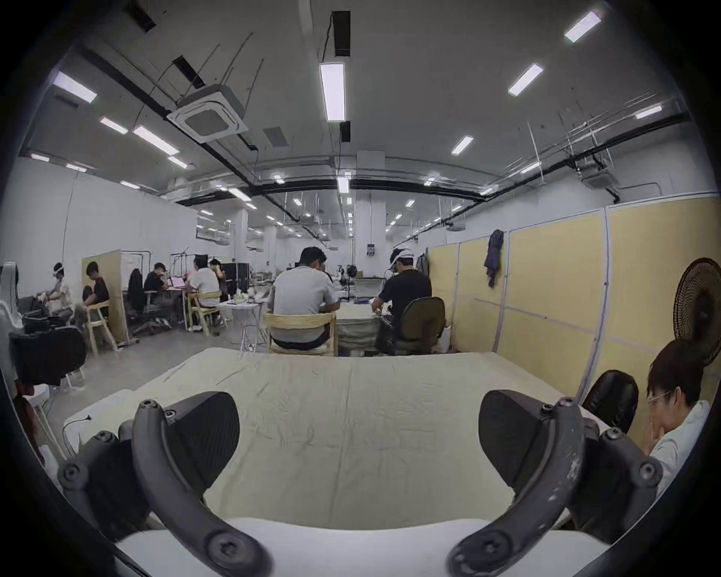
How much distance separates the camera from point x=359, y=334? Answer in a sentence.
The camera is separated from point x=359, y=334 by 228.0 cm.
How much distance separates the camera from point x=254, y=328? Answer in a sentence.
The camera is separated from point x=254, y=328 by 214.8 cm.
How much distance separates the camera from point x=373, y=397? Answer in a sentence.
The camera is separated from point x=373, y=397 by 83.5 cm.
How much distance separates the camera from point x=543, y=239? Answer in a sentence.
The camera is separated from point x=543, y=239 by 112.7 cm.
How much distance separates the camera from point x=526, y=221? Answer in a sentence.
The camera is separated from point x=526, y=221 by 521.3 cm.
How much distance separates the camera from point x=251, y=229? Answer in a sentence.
The camera is separated from point x=251, y=229 by 759.0 cm.
